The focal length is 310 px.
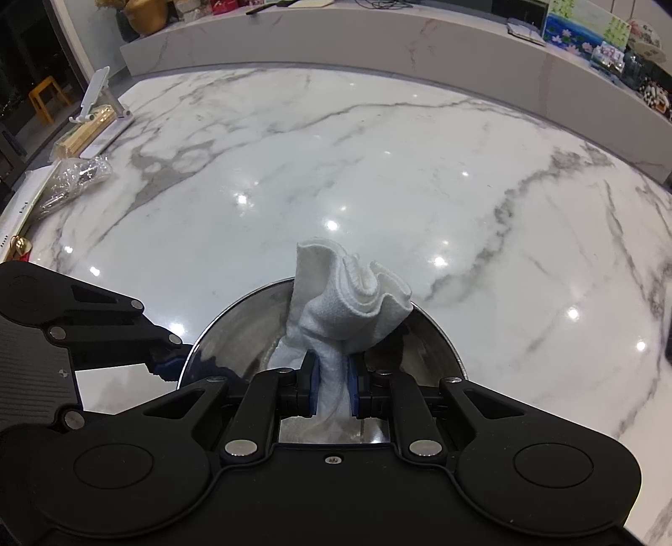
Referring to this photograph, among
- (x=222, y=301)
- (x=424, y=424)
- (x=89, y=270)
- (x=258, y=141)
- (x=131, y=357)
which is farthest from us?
(x=258, y=141)

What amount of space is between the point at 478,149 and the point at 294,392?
0.311 meters

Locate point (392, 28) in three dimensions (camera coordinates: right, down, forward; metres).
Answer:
(0.239, -1.039, 0.963)

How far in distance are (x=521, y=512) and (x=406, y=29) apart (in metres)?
1.420

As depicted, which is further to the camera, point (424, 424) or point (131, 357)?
point (131, 357)

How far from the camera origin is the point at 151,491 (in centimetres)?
3.7

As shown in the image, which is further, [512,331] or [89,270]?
[89,270]

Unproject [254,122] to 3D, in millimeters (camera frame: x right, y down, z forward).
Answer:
(-96, -195, 340)

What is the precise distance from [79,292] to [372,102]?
1.189 ft

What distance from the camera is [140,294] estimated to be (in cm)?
23.7

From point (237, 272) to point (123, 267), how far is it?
128mm

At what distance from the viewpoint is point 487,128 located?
307mm

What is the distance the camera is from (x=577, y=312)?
0.641 ft

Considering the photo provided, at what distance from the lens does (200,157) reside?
317 mm

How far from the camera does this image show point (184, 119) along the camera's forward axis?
14.67 inches

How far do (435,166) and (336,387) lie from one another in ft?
0.787

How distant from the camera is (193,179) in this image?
30.0 cm

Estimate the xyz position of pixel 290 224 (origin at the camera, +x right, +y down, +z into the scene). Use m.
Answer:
(-0.036, -0.048, 0.255)

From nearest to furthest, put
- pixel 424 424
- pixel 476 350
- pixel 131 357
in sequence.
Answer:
pixel 424 424
pixel 131 357
pixel 476 350

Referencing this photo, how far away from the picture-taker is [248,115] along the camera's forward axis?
0.351 m

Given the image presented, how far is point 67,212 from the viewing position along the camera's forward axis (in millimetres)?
313

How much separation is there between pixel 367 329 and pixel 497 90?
1372mm

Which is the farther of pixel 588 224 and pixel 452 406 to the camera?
pixel 588 224
